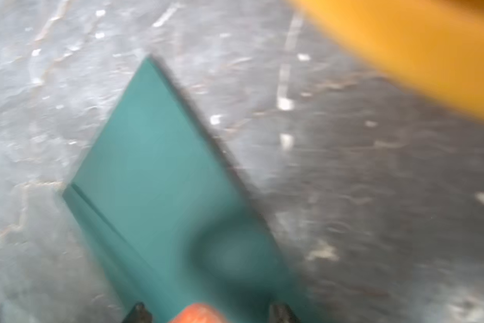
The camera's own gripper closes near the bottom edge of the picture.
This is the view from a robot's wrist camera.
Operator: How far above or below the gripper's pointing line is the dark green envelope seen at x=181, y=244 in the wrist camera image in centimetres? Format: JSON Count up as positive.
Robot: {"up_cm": 0.3}
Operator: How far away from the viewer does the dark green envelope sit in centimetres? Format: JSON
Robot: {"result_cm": 12.1}
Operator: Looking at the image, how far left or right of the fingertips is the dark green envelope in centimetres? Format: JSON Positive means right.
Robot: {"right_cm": -1.6}
